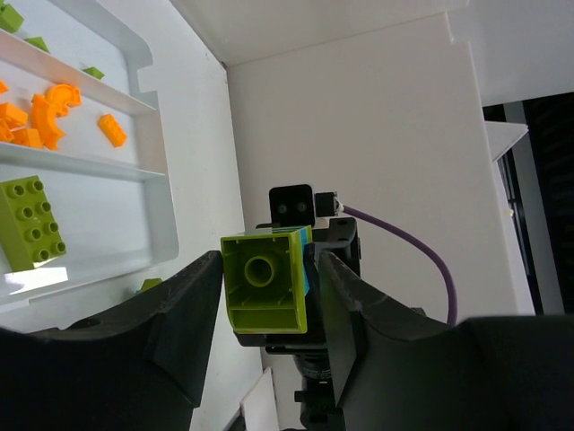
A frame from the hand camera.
### After an up-down flip of the picture, where would the lime green brick seen at (30,240) sit relative to the lime-and-teal brick seen at (265,277): right or left?
left

### If the rule is 'grab the lime green brick seen at (30,240) unless it is closer to the camera than the lime-and-teal brick seen at (265,277)', should the lime green brick seen at (30,240) be grabbed?
yes

### Does reaching the lime-and-teal brick seen at (265,277) with the camera take a longer move than reaching the lime green brick seen at (30,240)?
no

### From the camera's view, which of the two is not the rightmost: the lime green brick seen at (30,240) or the lime-and-teal brick seen at (265,277)?
the lime green brick

